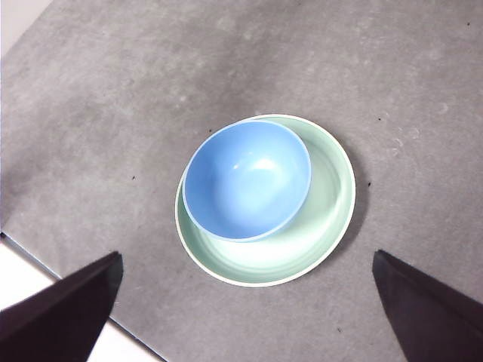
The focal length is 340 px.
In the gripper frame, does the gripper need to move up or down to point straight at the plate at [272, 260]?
down
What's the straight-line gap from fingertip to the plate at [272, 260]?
approximately 237 millimetres
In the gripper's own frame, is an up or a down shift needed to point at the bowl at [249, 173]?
down
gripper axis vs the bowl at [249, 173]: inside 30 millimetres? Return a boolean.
false
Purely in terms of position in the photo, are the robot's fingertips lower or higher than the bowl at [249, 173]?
lower
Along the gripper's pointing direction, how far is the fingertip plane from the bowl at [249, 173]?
approximately 274 millimetres
